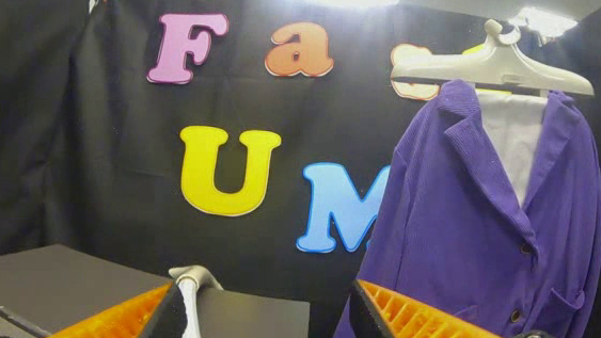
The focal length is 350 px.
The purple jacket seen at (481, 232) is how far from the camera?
452 mm
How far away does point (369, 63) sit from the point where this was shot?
1128 mm
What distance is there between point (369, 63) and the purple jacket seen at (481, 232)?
852 mm
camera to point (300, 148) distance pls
1098 mm
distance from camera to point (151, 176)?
1033 mm
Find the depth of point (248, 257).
1039 mm
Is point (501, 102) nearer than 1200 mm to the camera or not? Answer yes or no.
Yes
